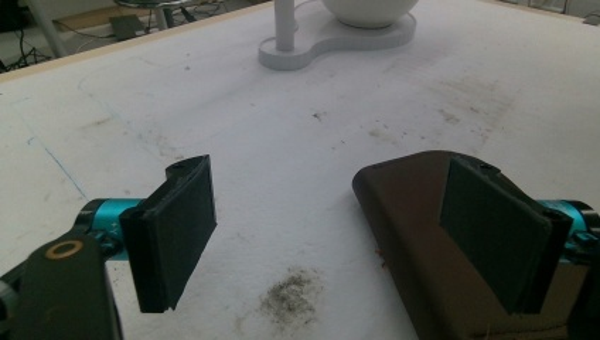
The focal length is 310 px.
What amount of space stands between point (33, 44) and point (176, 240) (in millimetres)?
2526

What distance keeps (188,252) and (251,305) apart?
77 millimetres

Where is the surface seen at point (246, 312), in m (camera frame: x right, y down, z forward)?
(-0.025, 0.066, 0.143)

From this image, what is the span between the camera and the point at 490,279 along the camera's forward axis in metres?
0.083

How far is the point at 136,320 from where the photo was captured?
0.138 meters

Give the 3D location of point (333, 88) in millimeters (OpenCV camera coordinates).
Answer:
(32, -80, 301)

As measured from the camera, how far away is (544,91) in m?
0.312

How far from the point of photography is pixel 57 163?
8.37 inches

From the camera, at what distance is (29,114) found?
0.256 m

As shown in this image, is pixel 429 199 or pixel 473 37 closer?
pixel 429 199

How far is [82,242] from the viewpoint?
6.3 cm

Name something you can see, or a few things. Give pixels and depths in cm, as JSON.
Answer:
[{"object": "white post stand", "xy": [333, 38], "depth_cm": 36.1}]

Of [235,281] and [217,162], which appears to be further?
[217,162]

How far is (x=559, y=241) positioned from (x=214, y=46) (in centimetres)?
38.1

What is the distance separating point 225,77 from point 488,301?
0.931 ft

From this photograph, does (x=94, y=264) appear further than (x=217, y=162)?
No

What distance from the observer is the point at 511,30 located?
0.449 m

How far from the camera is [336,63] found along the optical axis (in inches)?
13.55
